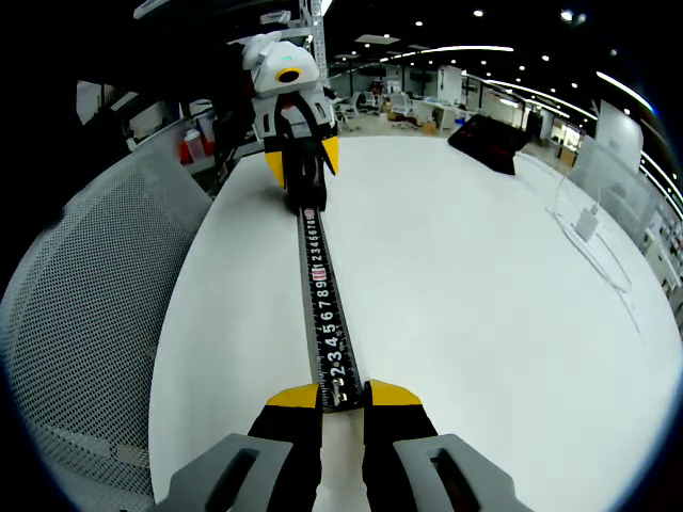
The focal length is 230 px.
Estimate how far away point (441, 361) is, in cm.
13.7
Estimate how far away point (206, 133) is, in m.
0.920
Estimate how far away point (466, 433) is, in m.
0.097
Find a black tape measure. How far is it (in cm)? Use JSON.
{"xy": [339, 381], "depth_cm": 11.8}
